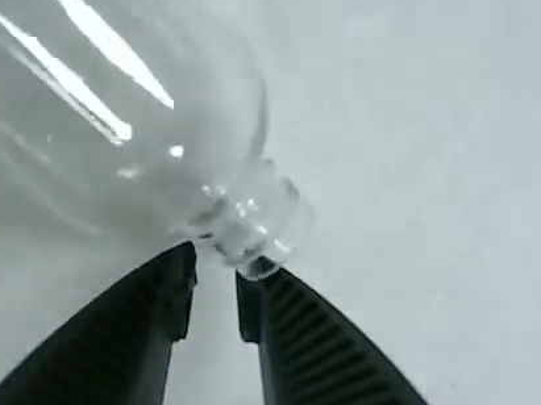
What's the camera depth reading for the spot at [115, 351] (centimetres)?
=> 10.1 cm or so.
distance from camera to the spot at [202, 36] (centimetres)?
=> Roughly 12.1 cm from the viewpoint.
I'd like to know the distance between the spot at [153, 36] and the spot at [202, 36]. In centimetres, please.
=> Around 1.0 cm, point to point.
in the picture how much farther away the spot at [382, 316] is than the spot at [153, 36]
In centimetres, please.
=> It's 3.1 cm deeper.
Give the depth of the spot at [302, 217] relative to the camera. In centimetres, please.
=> Roughly 13.7 cm.
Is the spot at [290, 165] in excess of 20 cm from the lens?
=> no
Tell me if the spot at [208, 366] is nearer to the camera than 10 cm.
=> no
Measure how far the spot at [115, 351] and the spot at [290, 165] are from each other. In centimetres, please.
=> It comes to 5.6 cm.
